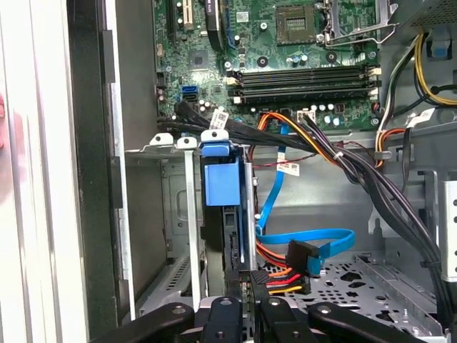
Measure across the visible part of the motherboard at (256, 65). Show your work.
Physical size: about 24.3 cm
Opposite edges: (156, 65), (378, 65)
Apparent size = 378 - 156 = 222 px
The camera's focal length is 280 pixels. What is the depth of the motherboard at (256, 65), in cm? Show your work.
Distance from the camera = focal length * physical size / apparent size = 280 * 24.3 / 222 = 30.6 cm
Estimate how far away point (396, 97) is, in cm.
31.3
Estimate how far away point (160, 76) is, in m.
0.316
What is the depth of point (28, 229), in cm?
35.9
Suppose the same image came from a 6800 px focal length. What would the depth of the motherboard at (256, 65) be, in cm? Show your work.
Distance from the camera = focal length * physical size / apparent size = 6800 * 24.3 / 222 = 744.3 cm
